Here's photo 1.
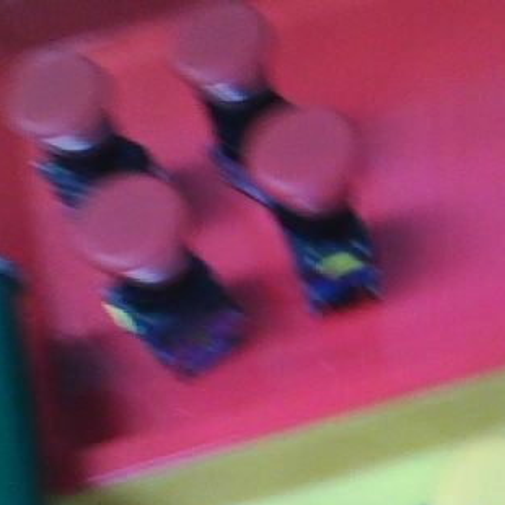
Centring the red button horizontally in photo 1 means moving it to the right.
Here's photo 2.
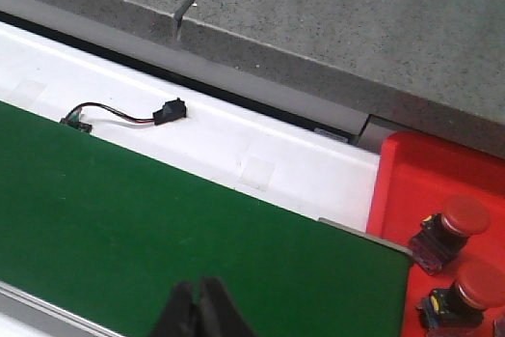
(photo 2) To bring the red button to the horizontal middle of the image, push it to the left.
